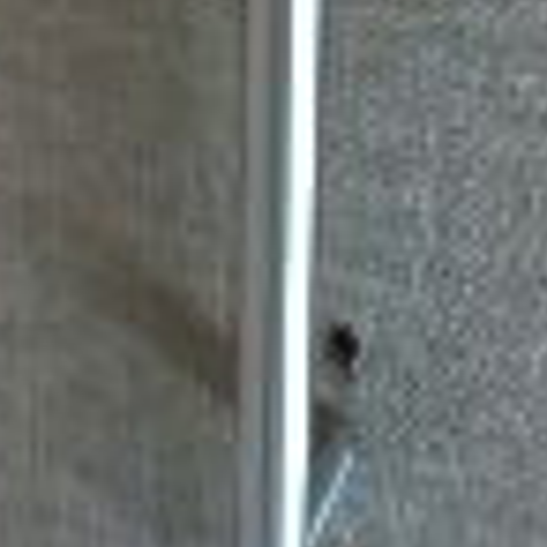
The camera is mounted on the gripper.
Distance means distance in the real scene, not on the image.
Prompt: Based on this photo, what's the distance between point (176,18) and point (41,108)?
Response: About 3.0 cm.

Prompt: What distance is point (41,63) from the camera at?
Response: About 16.9 cm.

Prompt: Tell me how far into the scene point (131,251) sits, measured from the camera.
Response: About 17.3 cm.

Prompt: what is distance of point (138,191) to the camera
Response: About 17.0 cm.

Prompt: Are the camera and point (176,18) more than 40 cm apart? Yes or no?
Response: No.

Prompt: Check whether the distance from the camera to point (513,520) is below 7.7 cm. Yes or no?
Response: No.

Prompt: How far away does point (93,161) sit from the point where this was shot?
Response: About 17.1 cm.

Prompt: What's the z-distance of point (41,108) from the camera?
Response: About 17.1 cm.

